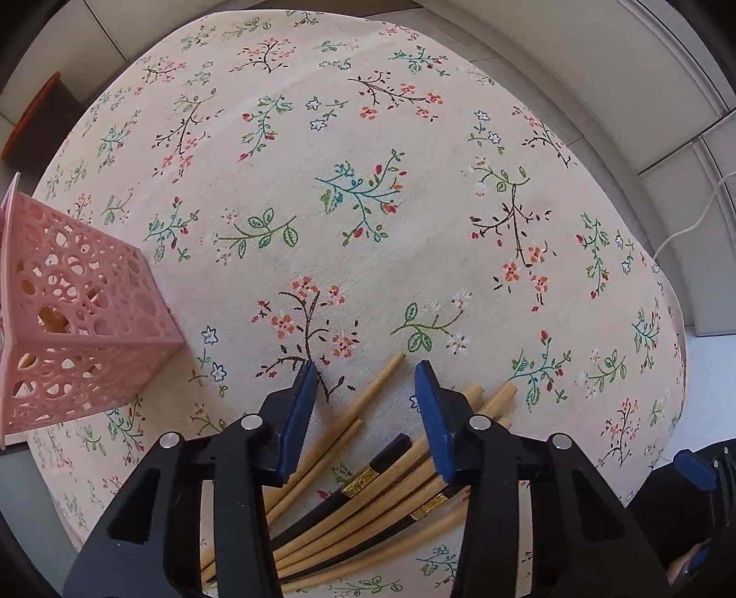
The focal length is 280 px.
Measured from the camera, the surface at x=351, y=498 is 113 millimetres away.
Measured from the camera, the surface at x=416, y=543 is 114 millimetres away.
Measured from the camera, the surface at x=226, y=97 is 141 millimetres away.
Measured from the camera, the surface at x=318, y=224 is 131 millimetres away.
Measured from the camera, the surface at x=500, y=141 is 141 millimetres away.
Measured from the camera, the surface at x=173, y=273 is 127 millimetres away.
